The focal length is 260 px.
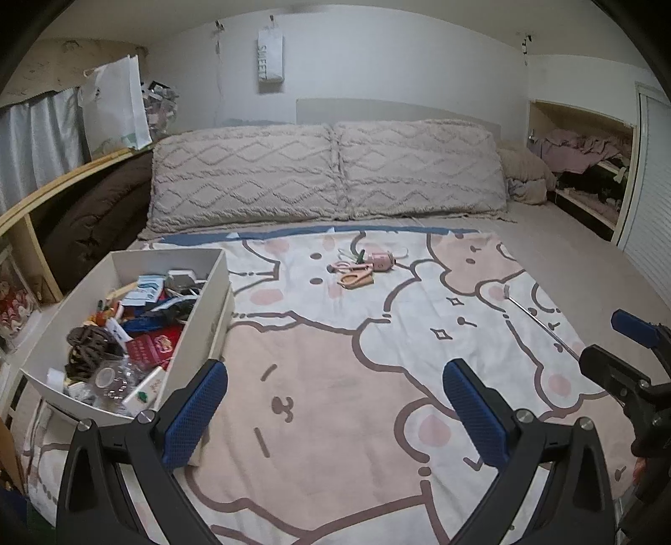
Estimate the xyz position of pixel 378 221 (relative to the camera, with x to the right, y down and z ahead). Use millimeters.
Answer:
(141, -205, 766)

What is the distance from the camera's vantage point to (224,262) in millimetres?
390

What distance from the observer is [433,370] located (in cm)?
32.0

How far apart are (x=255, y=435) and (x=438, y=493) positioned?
0.689ft

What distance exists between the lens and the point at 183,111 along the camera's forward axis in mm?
945

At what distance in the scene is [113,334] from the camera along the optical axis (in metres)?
0.266

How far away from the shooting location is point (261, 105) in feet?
3.270

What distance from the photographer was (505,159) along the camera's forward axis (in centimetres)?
91.7

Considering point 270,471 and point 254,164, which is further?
point 254,164

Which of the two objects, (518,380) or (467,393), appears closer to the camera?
(467,393)

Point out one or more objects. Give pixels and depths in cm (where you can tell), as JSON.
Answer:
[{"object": "white paper bag", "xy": [115, 109]}, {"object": "brown quilt", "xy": [97, 227]}, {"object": "wooden shelf", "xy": [60, 186]}, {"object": "small pink gadget", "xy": [382, 262], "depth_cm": 50.2}, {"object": "white box", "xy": [206, 310], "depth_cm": 30.6}, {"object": "alcove", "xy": [587, 168]}]

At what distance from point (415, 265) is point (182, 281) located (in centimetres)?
46.3

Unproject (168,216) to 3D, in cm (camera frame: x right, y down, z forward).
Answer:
(-51.7, -22.7, 67.3)

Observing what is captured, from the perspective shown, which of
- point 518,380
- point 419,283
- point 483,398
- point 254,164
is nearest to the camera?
point 483,398

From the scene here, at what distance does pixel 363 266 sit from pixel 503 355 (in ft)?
1.017

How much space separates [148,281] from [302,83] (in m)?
1.137

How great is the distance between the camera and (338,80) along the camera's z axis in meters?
0.943

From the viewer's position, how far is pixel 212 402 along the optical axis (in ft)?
0.299
